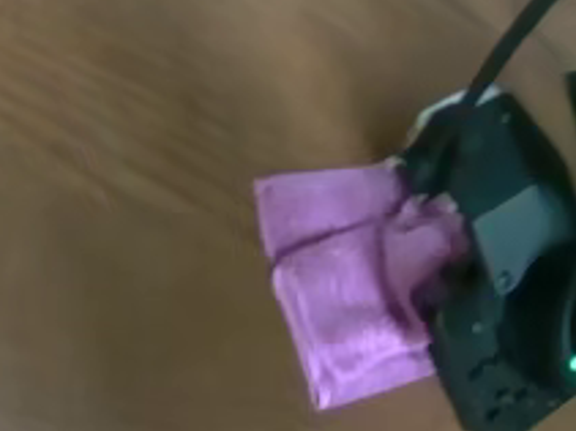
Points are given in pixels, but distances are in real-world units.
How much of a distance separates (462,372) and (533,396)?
3.2 cm

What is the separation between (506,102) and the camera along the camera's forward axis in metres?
0.356

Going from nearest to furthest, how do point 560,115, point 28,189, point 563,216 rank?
point 563,216 → point 28,189 → point 560,115

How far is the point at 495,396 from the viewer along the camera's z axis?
35.6 cm

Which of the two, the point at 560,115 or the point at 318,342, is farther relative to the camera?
the point at 560,115

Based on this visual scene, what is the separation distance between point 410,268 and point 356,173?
0.282 ft

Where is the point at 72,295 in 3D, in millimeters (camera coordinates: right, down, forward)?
(-104, 39, 425)

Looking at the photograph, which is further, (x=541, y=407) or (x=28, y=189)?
(x=28, y=189)

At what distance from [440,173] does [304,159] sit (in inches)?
6.63

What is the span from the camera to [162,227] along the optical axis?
1.496 feet

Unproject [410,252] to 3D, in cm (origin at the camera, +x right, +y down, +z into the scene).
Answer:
(6.0, 1.8, 44.6)

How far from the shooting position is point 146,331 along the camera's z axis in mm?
436

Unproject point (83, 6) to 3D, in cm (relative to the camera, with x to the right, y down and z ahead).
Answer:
(-11.2, -11.4, 47.4)

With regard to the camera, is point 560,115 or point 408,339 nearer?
point 408,339

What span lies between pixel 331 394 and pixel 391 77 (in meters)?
0.206

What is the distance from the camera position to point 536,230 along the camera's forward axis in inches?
13.86

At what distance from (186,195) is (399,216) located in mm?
113

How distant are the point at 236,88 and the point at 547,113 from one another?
0.228 meters

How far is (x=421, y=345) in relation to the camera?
451 millimetres

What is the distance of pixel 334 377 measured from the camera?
0.449 meters

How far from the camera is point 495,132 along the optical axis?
1.146ft

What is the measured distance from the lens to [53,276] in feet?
1.389

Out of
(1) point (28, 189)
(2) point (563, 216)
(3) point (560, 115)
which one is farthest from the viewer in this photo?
(3) point (560, 115)
